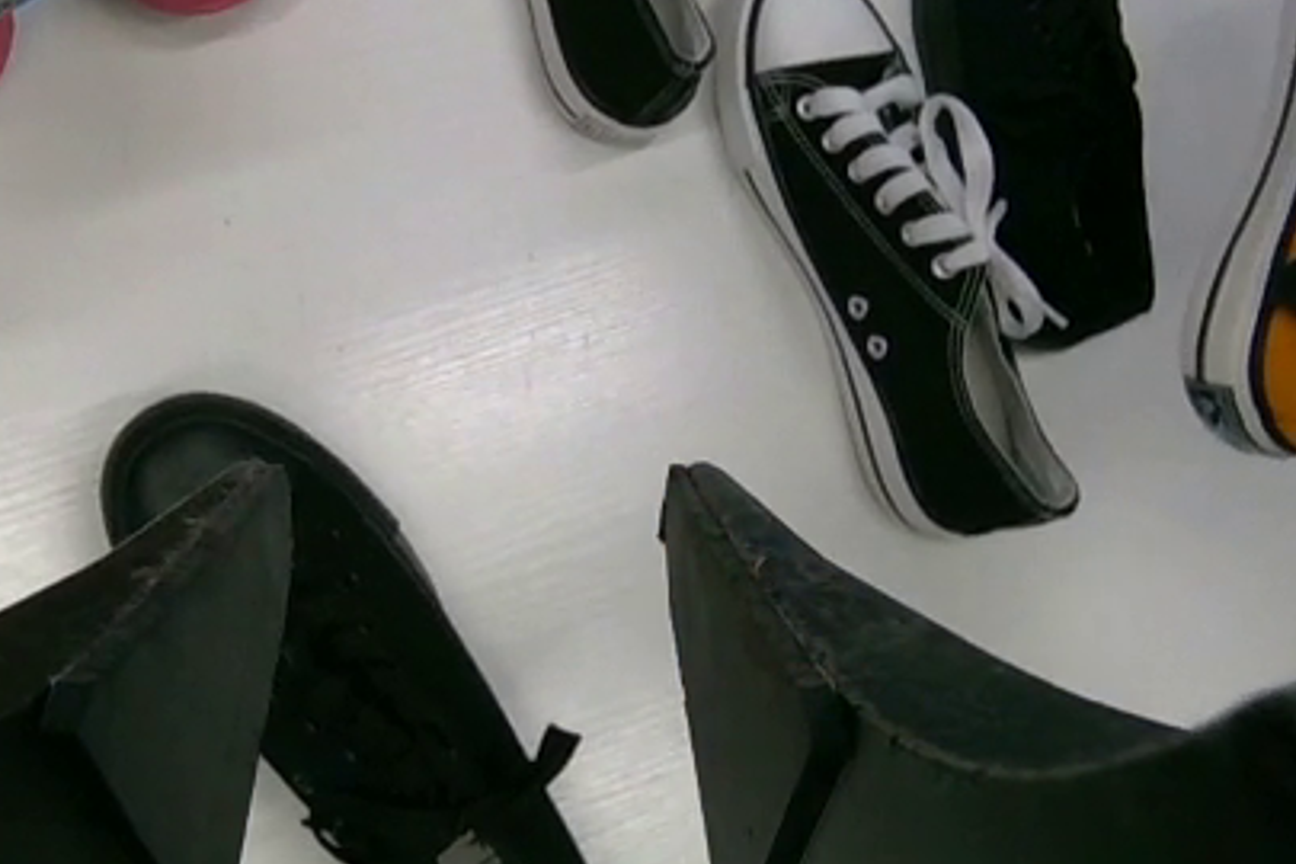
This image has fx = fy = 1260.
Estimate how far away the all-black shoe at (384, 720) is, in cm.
41.0
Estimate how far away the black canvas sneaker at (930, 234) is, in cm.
48.8
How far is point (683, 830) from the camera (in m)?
0.479
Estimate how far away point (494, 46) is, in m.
0.520
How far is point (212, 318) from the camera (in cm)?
46.9
